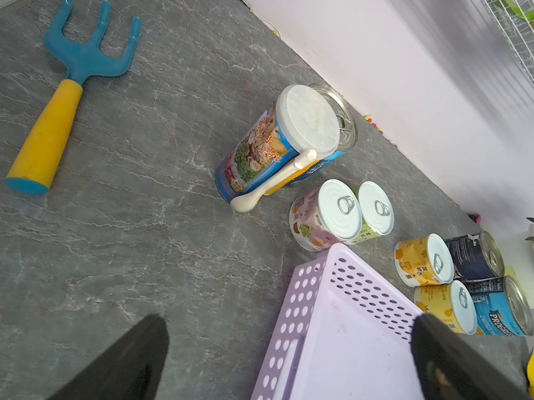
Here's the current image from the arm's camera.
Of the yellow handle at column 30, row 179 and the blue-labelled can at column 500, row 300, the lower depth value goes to the yellow handle.
